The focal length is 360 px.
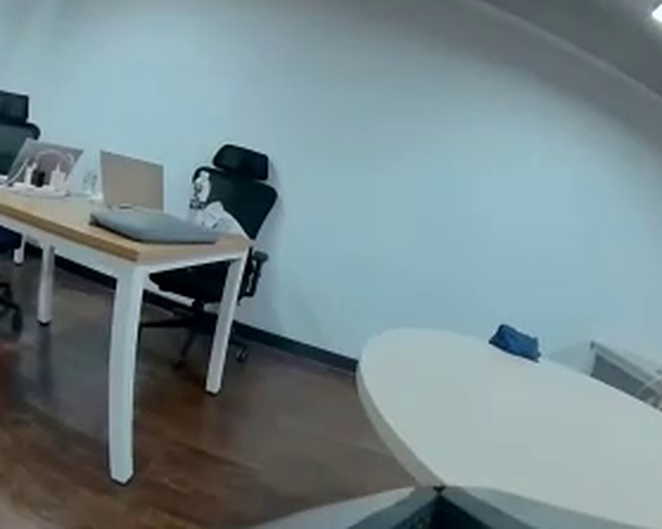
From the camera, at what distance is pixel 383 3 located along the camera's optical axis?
5.620 feet

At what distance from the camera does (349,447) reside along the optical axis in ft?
4.051

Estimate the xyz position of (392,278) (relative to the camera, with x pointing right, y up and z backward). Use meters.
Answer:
(0.310, -0.070, -1.830)

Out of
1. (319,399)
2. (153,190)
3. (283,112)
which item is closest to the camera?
(153,190)

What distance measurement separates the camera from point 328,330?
192.4 cm

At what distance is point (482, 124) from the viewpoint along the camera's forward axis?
1.670 metres

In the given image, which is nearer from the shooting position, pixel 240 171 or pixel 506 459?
pixel 506 459

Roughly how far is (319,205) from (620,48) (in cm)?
184.1

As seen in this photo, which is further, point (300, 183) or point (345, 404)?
point (300, 183)

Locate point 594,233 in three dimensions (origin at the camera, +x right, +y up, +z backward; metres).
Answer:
(1.386, 0.215, -1.587)

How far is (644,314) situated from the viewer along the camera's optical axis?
60.77 inches

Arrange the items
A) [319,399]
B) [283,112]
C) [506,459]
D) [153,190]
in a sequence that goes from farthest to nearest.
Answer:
[283,112], [319,399], [153,190], [506,459]

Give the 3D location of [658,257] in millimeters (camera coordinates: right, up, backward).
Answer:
(1845, 112, -1505)

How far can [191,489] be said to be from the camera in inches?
34.95

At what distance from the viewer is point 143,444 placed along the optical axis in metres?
1.015

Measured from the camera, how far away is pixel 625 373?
1.413 metres

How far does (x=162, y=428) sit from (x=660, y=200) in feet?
8.548

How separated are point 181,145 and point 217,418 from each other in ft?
4.718

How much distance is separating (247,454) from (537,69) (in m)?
2.165

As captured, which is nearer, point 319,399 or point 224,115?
point 319,399

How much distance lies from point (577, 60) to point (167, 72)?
87.44 inches

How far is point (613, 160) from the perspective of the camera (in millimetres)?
1531

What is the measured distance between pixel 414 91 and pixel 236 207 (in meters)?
1.044
